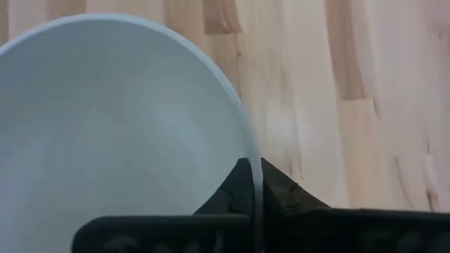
The off-center distance of the bowl at (120, 126) from the gripper centerline is 3.1 in left.
In the end effector's frame, the bowl at (120, 126)'s up/down displacement from the approach line is 0.2 in up.
Along the gripper's pointing direction, the bowl at (120, 126) lies ahead of the fingertips by 1.7 in.
